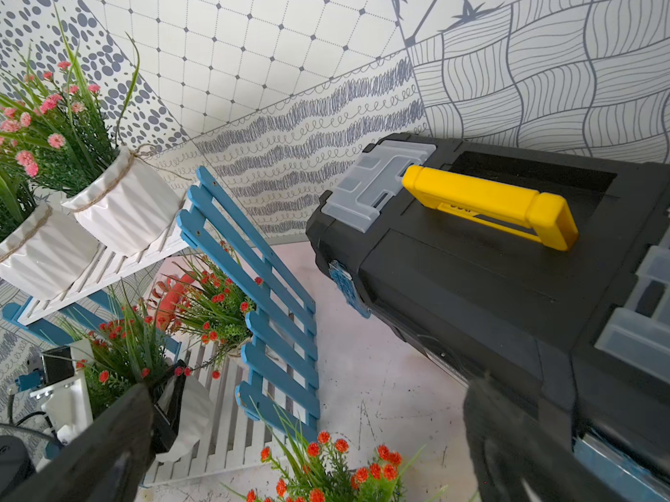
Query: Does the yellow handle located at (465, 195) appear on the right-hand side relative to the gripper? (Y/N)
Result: Y
